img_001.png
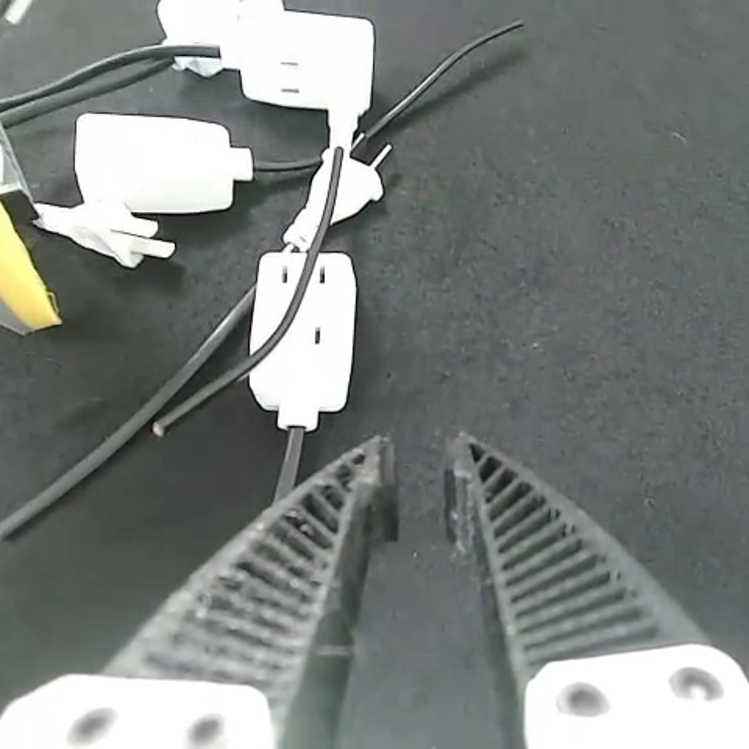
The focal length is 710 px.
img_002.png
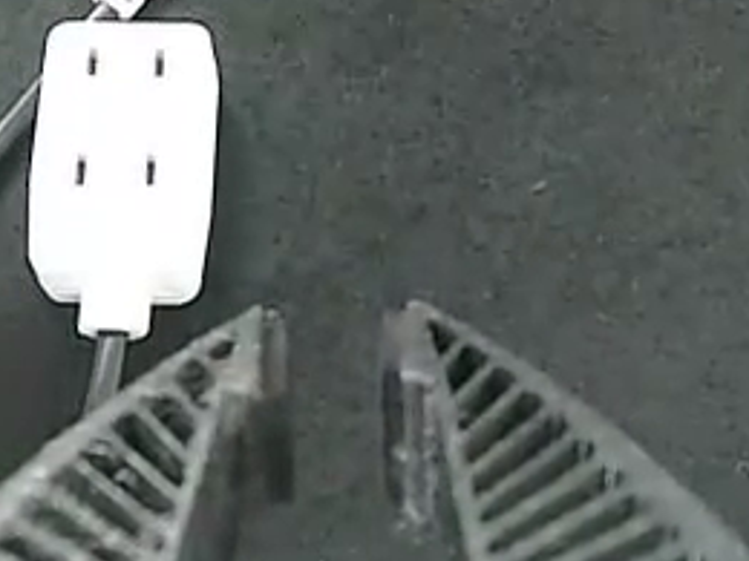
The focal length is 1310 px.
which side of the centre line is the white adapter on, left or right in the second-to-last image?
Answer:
Left.
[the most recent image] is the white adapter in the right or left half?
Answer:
Left.
